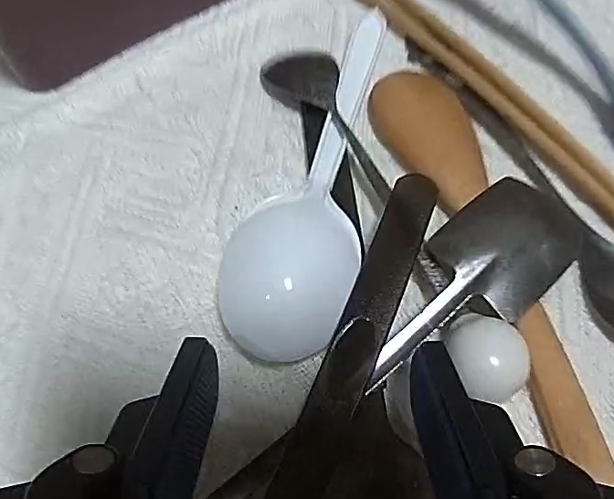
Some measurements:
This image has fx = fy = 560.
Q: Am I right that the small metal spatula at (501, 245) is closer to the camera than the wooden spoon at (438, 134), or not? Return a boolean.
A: true
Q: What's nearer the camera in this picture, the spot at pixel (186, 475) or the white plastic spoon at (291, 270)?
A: the spot at pixel (186, 475)
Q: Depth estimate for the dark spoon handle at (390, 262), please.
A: 14.0 centimetres
